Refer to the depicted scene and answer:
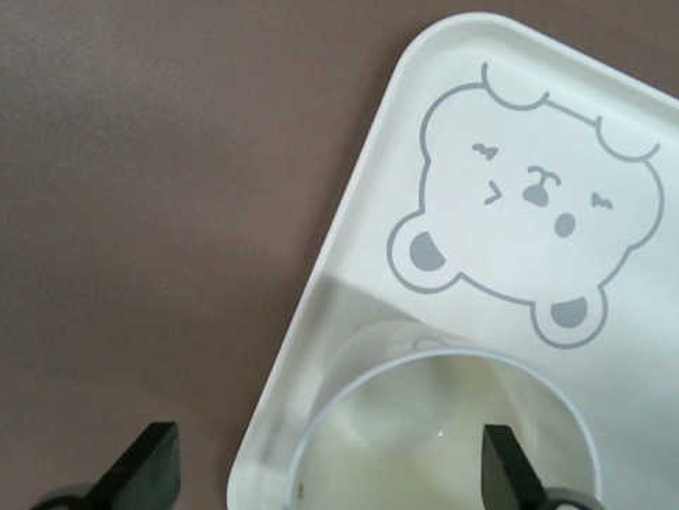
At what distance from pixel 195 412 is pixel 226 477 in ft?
0.093

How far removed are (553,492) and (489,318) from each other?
0.093 m

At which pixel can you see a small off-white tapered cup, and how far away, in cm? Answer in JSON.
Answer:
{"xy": [440, 468], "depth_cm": 19.9}

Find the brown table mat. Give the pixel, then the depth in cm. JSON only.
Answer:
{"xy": [122, 163], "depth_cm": 20.2}

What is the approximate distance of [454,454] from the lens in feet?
0.656

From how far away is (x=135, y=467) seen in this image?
0.424 feet

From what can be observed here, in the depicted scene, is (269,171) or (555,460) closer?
(555,460)

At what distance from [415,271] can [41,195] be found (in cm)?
14.1

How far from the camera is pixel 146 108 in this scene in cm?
20.1

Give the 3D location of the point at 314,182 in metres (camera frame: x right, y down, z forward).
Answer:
(-0.009, -0.027, 0.206)

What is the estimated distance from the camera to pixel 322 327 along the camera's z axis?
20.5 cm

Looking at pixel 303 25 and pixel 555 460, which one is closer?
pixel 555 460

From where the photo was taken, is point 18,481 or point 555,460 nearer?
point 555,460

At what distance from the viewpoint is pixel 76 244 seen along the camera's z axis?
204 millimetres

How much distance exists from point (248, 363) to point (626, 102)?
17.7 centimetres

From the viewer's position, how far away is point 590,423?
215 mm

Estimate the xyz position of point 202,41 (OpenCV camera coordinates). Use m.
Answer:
(-0.050, -0.078, 0.200)

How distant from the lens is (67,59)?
199mm

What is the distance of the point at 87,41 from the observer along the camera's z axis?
19.9cm
